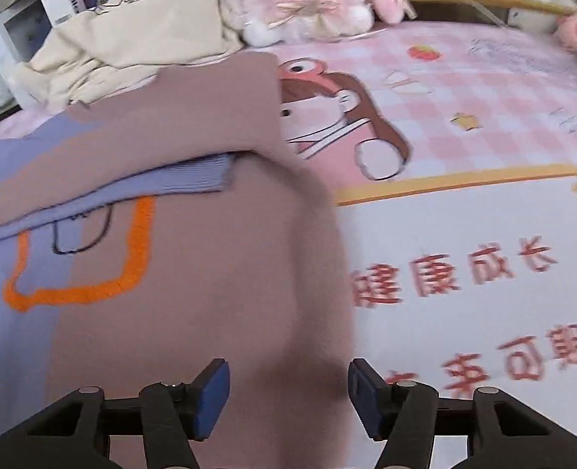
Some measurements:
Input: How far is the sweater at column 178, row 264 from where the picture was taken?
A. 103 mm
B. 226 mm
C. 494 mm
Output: B
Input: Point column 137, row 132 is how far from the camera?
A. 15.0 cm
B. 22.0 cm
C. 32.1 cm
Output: C
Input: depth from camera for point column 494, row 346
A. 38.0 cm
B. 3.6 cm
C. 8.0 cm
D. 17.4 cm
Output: D
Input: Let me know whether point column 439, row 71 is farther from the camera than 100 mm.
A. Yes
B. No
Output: A
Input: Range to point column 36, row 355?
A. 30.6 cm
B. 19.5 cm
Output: B
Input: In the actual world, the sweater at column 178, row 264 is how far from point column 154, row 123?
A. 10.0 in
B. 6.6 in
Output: B
